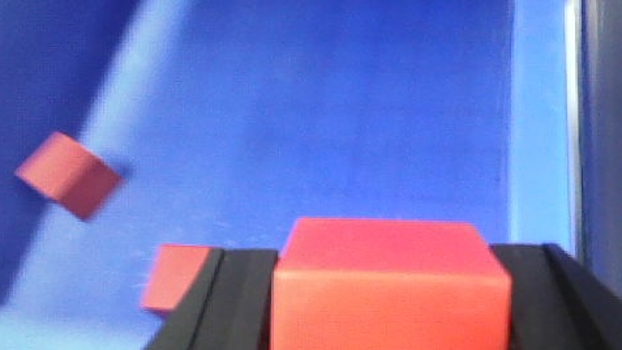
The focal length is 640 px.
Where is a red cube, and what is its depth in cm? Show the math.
Location: (386, 331)
Edges: (271, 333), (509, 333)
Size in pixels = 509 - 271 = 238 px
Actual size ≈ 3.4 cm
Depth = focal length * actual size / size in pixels = 640 * 3.4 / 238 = 9.1 cm
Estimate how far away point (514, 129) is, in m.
0.217
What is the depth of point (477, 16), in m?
0.437
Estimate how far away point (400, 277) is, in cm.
9.0
